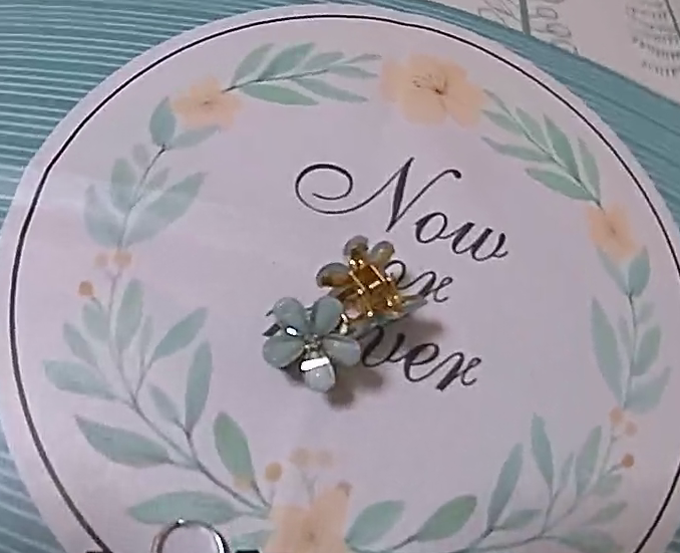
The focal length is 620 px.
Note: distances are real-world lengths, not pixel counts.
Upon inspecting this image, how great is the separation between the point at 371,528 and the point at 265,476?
1.06 inches

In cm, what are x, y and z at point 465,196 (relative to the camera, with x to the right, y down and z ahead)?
(3.6, -2.3, 17.2)

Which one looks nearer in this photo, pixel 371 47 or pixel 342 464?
pixel 342 464

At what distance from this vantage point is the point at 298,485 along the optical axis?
0.130 m

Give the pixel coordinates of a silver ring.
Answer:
(186, 546)

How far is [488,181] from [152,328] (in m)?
0.104

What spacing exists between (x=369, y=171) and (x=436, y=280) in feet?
0.119

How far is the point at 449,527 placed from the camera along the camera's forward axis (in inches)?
5.16

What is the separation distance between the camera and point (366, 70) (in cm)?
19.0

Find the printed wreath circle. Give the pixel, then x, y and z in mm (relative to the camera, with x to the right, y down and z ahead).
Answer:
(620,522), at (76, 56, 138)

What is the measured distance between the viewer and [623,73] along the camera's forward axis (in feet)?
0.703

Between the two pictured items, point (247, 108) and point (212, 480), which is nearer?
point (212, 480)

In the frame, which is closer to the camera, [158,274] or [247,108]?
[158,274]

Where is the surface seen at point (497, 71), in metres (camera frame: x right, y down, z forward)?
(0.057, -0.071, 0.200)

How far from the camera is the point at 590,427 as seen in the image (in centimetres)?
14.7

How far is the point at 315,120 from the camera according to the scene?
0.581 feet

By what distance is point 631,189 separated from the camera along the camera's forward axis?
186 millimetres

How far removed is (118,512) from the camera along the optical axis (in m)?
0.121

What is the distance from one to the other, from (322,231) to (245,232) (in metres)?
0.020
